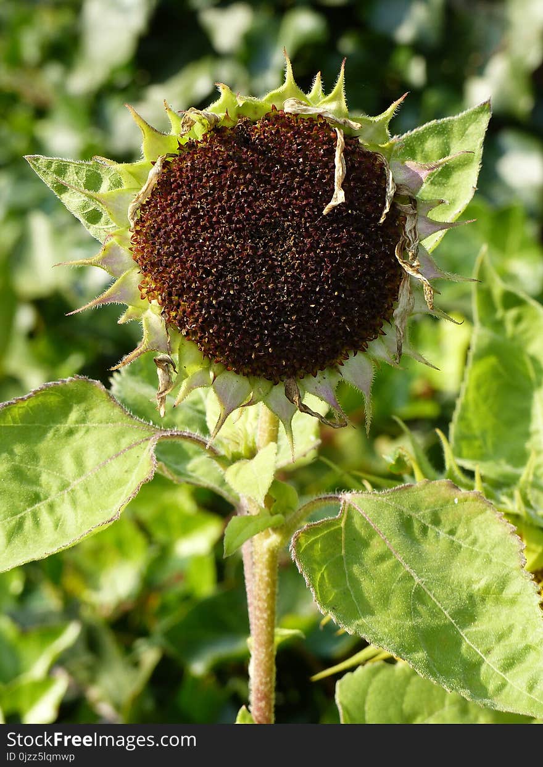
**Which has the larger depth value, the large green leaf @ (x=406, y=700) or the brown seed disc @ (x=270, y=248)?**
The large green leaf.

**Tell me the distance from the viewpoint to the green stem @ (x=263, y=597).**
54.3 centimeters.

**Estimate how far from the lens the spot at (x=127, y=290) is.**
51.5 centimeters.

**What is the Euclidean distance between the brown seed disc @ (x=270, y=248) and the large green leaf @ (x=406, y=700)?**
22.1 centimeters.

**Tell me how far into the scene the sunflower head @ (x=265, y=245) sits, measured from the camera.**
49.7 centimeters.

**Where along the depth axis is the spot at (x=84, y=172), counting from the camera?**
53.6 centimeters.

